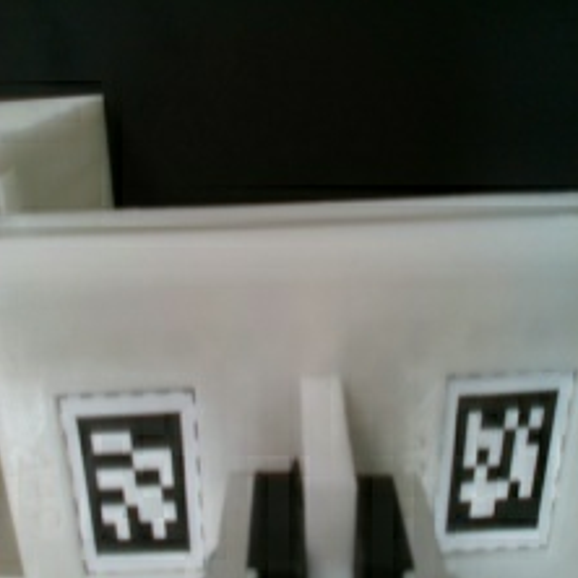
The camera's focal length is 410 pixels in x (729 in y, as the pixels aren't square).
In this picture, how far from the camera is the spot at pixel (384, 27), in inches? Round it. 5 in
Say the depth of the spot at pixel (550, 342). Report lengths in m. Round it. 0.07 m
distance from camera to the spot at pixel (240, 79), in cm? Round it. 12 cm
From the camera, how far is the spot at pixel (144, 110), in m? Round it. 0.12 m
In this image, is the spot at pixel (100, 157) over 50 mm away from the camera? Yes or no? yes
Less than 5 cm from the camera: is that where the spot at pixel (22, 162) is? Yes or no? no
